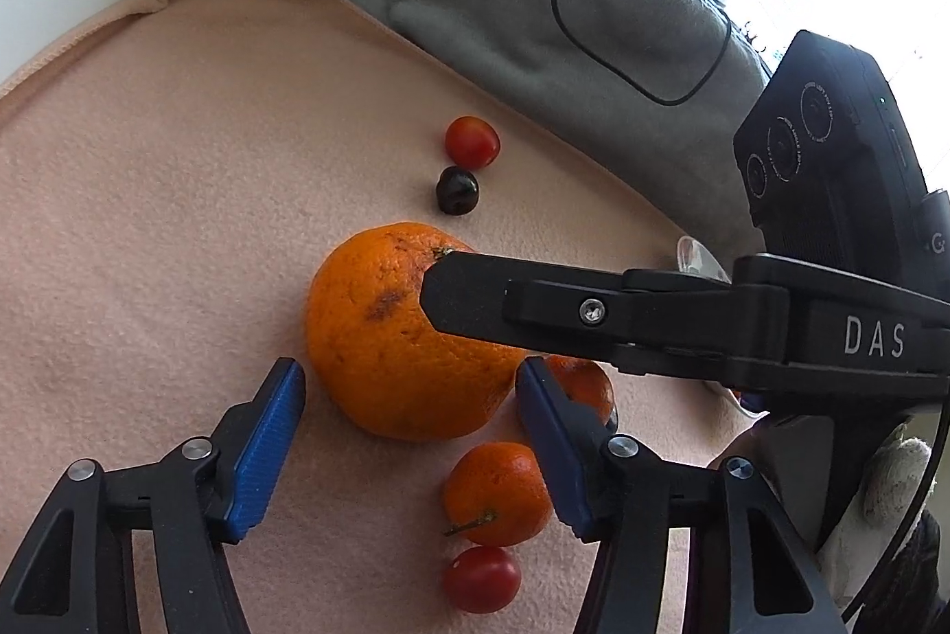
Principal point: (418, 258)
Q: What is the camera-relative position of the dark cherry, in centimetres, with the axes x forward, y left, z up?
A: (20.6, -2.1, 3.2)
